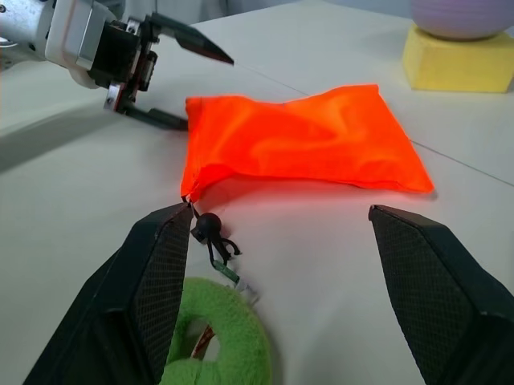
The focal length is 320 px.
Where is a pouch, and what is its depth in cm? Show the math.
Position in the image: (312, 137)
Edges: (187, 147), (409, 138)
Span in pixels = sqrt((409 - 187)^2 + (147 - 138)^2) = 222 px
Physical span: about 17.6 cm
Distance = focal length * physical span / span in pixels = 320 * 17.6 / 222 = 25.4 cm
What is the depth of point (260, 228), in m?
0.218
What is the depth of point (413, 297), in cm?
7.6
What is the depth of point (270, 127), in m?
0.257
